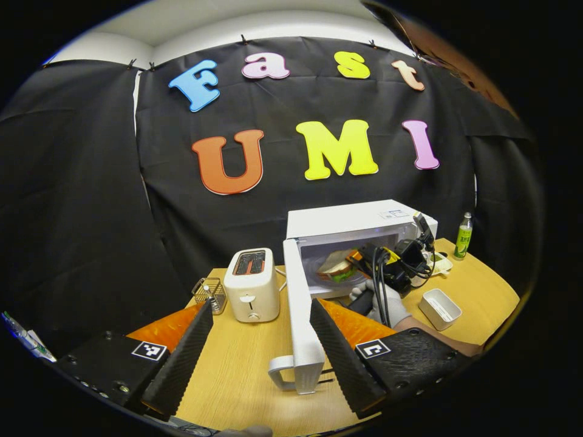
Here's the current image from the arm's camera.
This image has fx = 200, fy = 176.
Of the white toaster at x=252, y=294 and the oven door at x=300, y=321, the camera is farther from the white toaster.
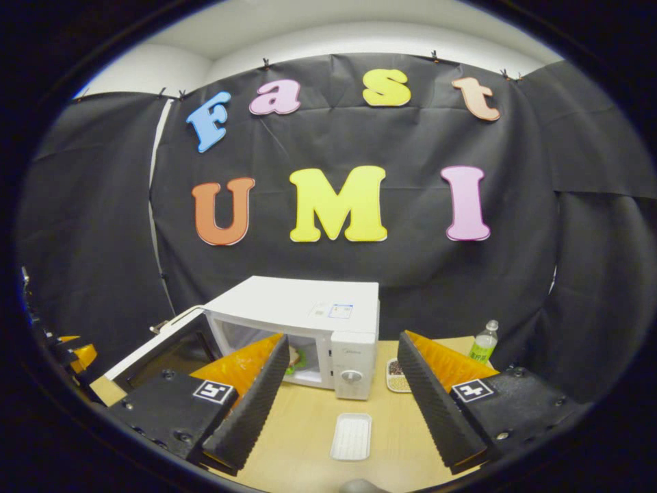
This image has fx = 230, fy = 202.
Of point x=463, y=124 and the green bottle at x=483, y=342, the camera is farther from point x=463, y=124.
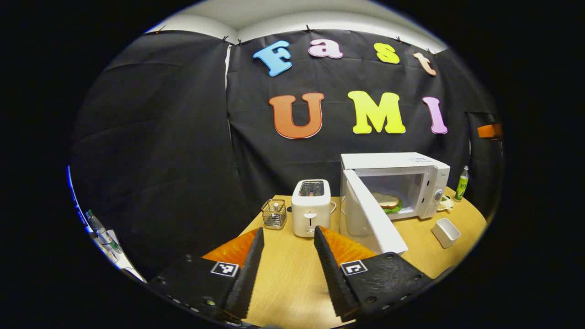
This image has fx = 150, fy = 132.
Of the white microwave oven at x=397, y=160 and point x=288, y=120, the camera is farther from point x=288, y=120.
